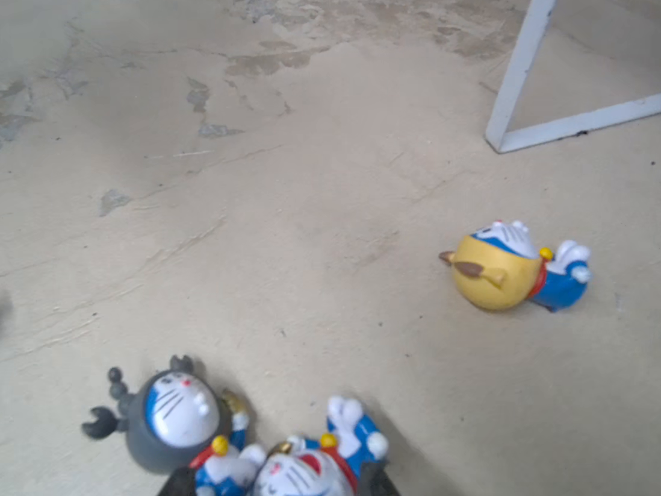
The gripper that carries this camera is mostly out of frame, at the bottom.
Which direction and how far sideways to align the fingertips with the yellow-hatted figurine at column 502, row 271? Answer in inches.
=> 3.0 right
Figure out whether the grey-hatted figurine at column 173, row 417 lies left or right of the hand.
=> left
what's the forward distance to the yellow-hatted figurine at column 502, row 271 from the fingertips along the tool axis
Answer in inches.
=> 2.3
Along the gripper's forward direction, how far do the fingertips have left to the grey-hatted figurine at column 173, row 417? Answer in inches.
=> 1.0
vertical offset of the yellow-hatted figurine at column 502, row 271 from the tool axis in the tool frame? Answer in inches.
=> 0.9 up
